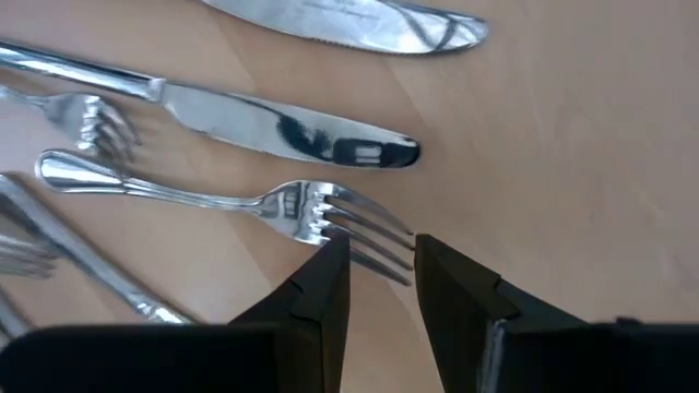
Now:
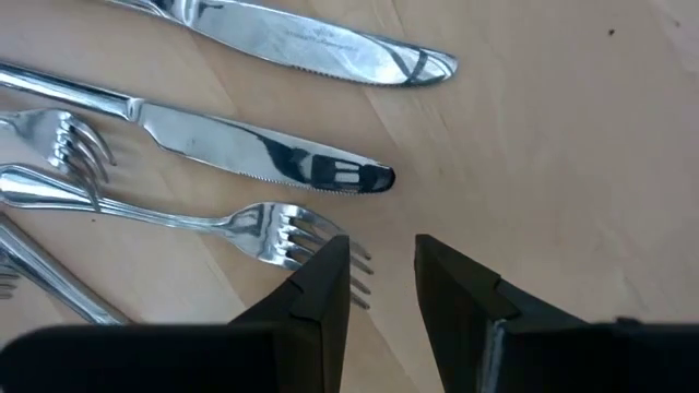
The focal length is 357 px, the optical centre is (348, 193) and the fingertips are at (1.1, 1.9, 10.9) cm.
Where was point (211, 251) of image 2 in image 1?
[241, 231]
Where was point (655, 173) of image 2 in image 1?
out of view
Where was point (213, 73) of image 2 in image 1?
[231, 49]
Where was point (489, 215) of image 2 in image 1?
[521, 190]
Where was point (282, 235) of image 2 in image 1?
[317, 214]
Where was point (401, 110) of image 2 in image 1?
[426, 80]
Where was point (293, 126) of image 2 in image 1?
[314, 100]
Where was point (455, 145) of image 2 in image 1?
[485, 116]
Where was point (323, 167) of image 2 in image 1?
[345, 146]
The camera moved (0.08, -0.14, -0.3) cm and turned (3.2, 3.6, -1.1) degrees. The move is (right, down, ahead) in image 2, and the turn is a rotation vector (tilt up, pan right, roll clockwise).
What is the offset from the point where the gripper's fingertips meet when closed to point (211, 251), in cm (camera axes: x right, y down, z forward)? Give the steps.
In image 1: (241, 231)
Lens distortion: small
Corrected for the turn = (241, 231) rotated by (-3.2, -3.6, 1.1) degrees = (214, 250)
Parallax in x = 214 - 211 = 3 px, too small to triangulate
Depth by eye ~ 16.1 cm
Right of the camera = (x - centre x) * depth / focal length = (211 - 348) * 16.1 / 357 = -6.2 cm
Down from the camera = (y - centre y) * depth / focal length = (251 - 193) * 16.1 / 357 = 2.6 cm
Offset = (right, down, depth) - fingertips = (-6.2, 2.6, 16.1) - (1.1, 1.9, 10.9) = (-7.3, 0.7, 5.2) cm
Is that point where the fingertips would close? no
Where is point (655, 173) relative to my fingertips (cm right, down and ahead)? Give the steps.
In image 1: out of view, so can't triangulate
Depth by eye ~ 12.5 cm
Right of the camera ~ 10.9 cm
Down from the camera ~ -0.7 cm
Offset = (right, down, depth) - fingertips = (10.9, -0.7, 12.5) - (1.1, 1.9, 10.9) = (9.8, -2.6, 1.6) cm
Is that point where the fingertips would close? no
